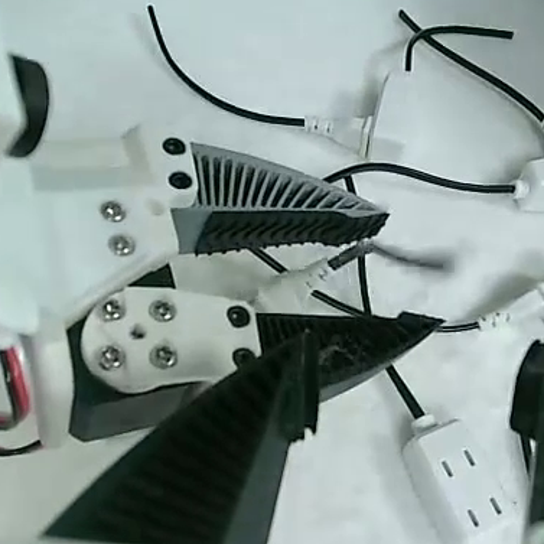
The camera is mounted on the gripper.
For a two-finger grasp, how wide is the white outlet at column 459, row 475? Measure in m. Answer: about 0.034 meters
